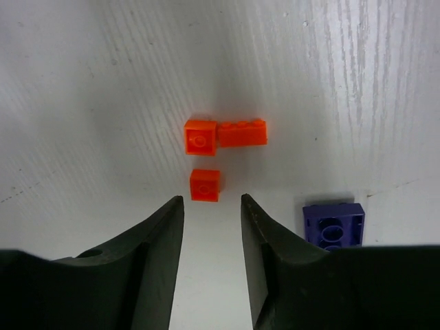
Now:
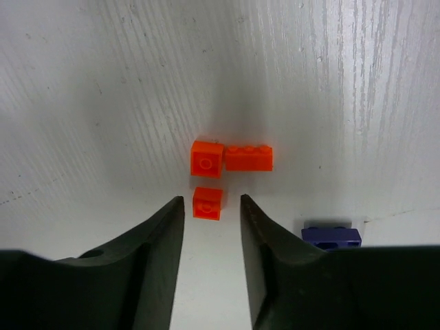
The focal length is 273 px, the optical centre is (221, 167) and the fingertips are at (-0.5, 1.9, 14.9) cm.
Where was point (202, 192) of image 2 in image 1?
[198, 173]
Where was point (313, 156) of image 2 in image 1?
[307, 127]
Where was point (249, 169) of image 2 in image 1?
[244, 144]
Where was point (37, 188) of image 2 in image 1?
[37, 181]
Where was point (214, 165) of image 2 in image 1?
[208, 142]
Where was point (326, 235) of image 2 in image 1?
[329, 211]
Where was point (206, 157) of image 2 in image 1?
[200, 134]
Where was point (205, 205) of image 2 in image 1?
[202, 187]
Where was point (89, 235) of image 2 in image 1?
[90, 229]
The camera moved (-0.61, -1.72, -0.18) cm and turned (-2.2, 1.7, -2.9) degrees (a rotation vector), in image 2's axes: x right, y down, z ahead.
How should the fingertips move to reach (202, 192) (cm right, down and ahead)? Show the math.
Match in image 1: (198, 173)
Lens distortion: small
Corrected for the turn = (198, 173) rotated by (2.2, -1.7, 2.9) degrees = (190, 161)
Parallax in y = 161 - 192 = -31 px
Pixels from centre = 161 - 167 = -6 px
Depth = (focal length * move down - pixels from centre * move ahead) / parallax = (273 * (-1.72) - (-6) * (-0.18)) / (-31) = (-469.56 - 1.08) / (-31) = -470.64 / (-31) = 15.2 cm
Right of the camera = (x - centre x) * depth / focal length = (202 - 221) * 15.2 / 273 = -1.1 cm
Down from the camera = (y - centre y) * depth / focal length = (192 - 167) * 15.2 / 273 = 1.4 cm
From the fingertips = (right, down, depth) - fingertips = (-1.1, 1.4, 15.2) - (-0.5, 1.9, 14.9) = (-0.6, -0.5, 0.3) cm
Between the fingers? maybe
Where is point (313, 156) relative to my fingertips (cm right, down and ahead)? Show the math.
Match in image 1: (307, 127)
Lens distortion: small
Corrected for the turn = (307, 127) rotated by (2.2, -1.7, 2.9) degrees = (301, 121)
Parallax in y = 121 - 156 = -35 px
Pixels from centre = 121 - 167 = -46 px
Depth = (focal length * move down - pixels from centre * move ahead) / parallax = (273 * (-1.72) - (-46) * (-0.18)) / (-35) = (-469.56 - 8.28) / (-35) = -477.84 / (-35) = 13.7 cm
Right of the camera = (x - centre x) * depth / focal length = (313 - 221) * 13.7 / 273 = 4.6 cm
Down from the camera = (y - centre y) * depth / focal length = (156 - 167) * 13.7 / 273 = -0.6 cm
From the fingertips = (right, down, depth) - fingertips = (4.6, -0.6, 13.7) - (-0.5, 1.9, 14.9) = (5.1, -2.5, -1.2) cm
Between the fingers? no
